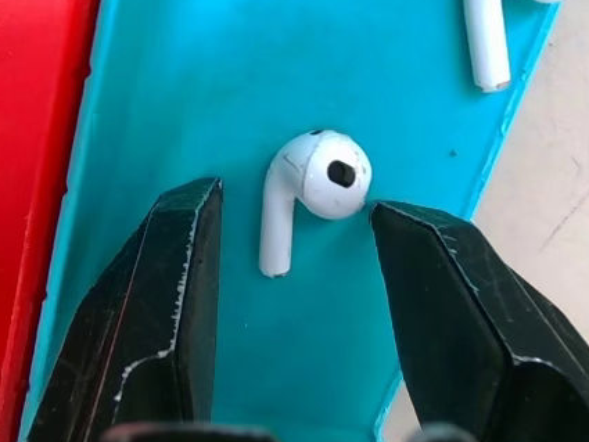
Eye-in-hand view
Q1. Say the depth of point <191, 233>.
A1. The z-distance from the camera to point <191, 233> is 7.8 cm.

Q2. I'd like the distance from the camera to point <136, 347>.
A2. The distance from the camera to point <136, 347> is 6.1 cm.

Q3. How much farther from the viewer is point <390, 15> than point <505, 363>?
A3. Subtracting the depth of point <505, 363> from that of point <390, 15> gives 3.4 cm.

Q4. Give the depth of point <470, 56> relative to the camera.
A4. The z-distance from the camera to point <470, 56> is 10.1 cm.

